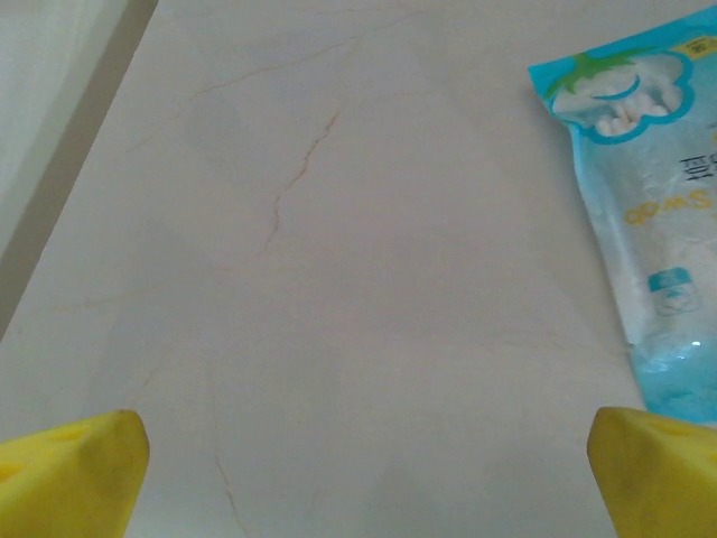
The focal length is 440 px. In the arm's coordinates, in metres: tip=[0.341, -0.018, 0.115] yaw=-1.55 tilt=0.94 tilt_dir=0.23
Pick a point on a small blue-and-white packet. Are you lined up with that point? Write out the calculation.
Small blue-and-white packet: at (644, 213)
Where the gripper would land, going straight down: (432, 458)
Error right in the image ≈ 0.096 m
Error up in the image ≈ 0.089 m
Image right, in the arm's axes = (cos(yaw), sin(yaw)) = (cos(-1.55), sin(-1.55)) = (0.021, -1.000)
Image up, in the arm's axes = (-sin(yaw), cos(yaw)) = (1.000, 0.021)
Move = error right × image right + error up × image up = 0.096 × (0.021, -1.000) + 0.089 × (1.000, 0.021) = (0.091, -0.094) m
Goal = tip + move = (0.341, -0.018) + (0.091, -0.094) = (0.432, -0.112) m
Distance to move = √(0.091² + (-0.094)²) = 0.131 m
Lined up (within 0.02 m)? 0.131 ≥ 0.02, so no
